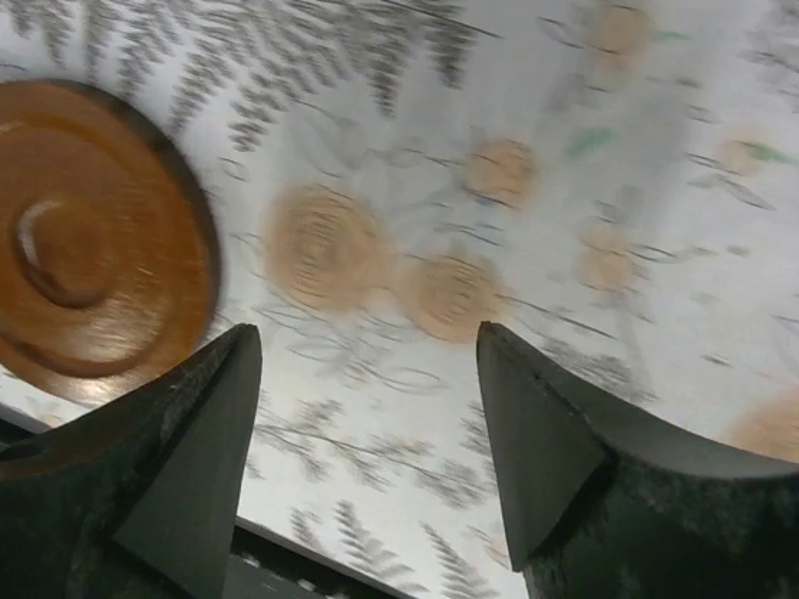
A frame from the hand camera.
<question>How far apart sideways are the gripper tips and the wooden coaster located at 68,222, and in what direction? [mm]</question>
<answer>97 left</answer>
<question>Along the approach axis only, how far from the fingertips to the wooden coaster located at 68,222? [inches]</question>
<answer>2.2</answer>
